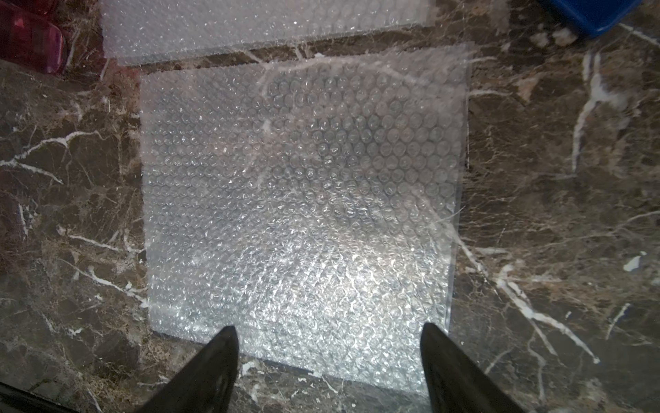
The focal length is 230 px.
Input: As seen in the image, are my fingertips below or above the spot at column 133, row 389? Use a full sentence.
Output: In the image, the fingertips are above the spot at column 133, row 389.
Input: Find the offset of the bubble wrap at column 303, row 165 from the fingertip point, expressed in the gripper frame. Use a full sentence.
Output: The end effector reaches the bubble wrap at column 303, row 165 with its fingertips after moving 0.9 inches to the left, 1.0 inches up and 5.3 inches forward.
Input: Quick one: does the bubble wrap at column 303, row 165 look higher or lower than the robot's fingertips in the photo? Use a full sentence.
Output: The bubble wrap at column 303, row 165 is higher in the photo.
